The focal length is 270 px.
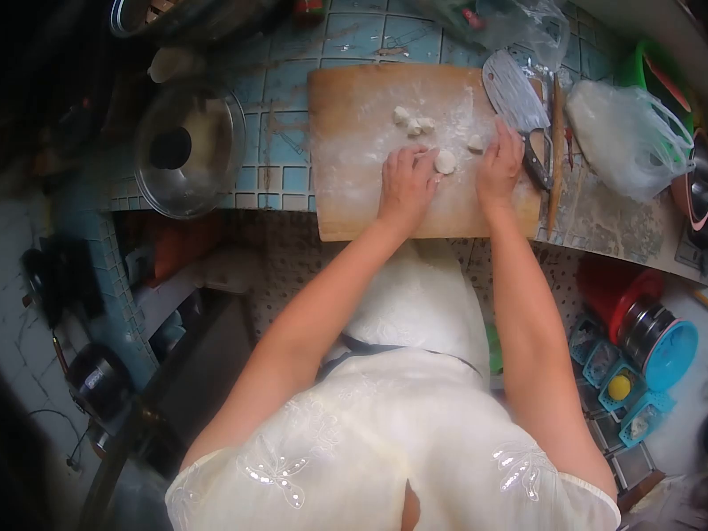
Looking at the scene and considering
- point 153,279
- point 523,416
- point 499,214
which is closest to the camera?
point 523,416

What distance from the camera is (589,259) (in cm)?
110.4

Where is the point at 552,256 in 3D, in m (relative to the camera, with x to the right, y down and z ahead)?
(1.086, -0.061, 1.214)

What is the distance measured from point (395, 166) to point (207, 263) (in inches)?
41.48

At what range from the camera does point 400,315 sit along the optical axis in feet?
1.367

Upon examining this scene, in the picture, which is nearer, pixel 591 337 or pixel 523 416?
pixel 523 416

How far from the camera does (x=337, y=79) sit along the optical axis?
13.96 inches

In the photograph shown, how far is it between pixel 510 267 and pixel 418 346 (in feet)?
0.551

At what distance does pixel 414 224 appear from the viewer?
366mm

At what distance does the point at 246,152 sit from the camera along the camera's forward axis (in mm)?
442

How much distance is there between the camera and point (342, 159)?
410mm

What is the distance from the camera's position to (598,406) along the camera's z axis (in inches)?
35.23

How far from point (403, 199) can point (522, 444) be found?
0.315 m

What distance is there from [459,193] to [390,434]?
37.4cm

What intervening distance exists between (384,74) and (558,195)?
0.377 metres

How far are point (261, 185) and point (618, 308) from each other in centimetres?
156.4

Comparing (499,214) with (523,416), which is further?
(499,214)

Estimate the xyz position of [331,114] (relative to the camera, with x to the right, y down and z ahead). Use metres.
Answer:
(-0.039, -0.237, 0.380)

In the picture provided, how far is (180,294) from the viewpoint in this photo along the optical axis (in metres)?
0.996

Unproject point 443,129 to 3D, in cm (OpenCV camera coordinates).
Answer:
(13.6, -21.7, 37.4)

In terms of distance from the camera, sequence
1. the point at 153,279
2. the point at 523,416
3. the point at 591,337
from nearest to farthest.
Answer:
the point at 523,416, the point at 153,279, the point at 591,337

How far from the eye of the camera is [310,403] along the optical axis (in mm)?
212
